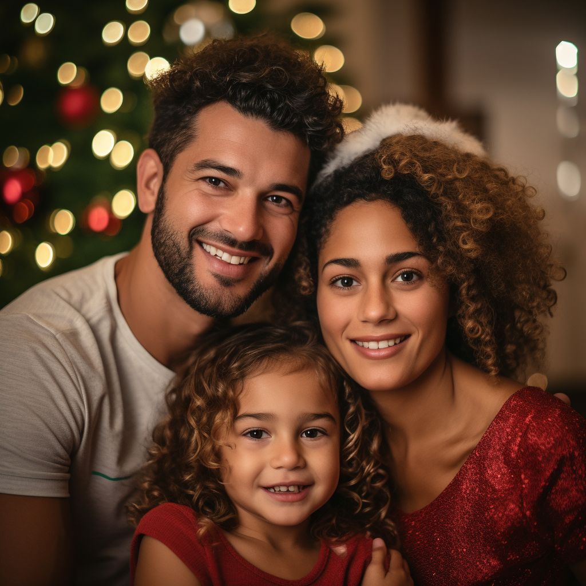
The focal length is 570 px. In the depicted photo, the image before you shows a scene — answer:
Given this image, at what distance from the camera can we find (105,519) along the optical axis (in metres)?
1.74

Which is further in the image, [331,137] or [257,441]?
[331,137]

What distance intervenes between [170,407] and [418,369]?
761mm

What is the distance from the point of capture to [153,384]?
1846 millimetres

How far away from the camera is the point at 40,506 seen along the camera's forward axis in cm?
146

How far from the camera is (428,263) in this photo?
1586mm

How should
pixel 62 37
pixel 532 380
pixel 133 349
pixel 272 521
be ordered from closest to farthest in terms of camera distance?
pixel 272 521 < pixel 133 349 < pixel 62 37 < pixel 532 380

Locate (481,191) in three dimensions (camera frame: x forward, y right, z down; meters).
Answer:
(1.66, 0.55, -0.30)

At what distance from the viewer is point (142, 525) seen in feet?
4.77

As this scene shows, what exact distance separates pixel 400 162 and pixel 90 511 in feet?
4.56

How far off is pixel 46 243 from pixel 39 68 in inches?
33.1

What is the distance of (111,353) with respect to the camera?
176cm

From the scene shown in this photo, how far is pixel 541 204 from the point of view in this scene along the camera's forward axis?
2.09 m

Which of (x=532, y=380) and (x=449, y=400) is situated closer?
(x=449, y=400)

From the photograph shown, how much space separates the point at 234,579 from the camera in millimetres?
1425

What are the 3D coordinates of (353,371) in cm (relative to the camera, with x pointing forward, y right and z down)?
(160, 17, 22)

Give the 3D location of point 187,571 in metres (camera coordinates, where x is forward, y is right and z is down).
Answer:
(1.37, -0.25, 0.67)

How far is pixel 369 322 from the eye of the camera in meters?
1.53

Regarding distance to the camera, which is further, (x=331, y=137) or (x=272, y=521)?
(x=331, y=137)

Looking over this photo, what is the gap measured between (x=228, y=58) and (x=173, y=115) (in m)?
0.28

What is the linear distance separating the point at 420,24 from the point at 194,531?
5.07 metres

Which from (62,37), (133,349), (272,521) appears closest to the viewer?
(272,521)

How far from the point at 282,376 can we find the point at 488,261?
2.33ft
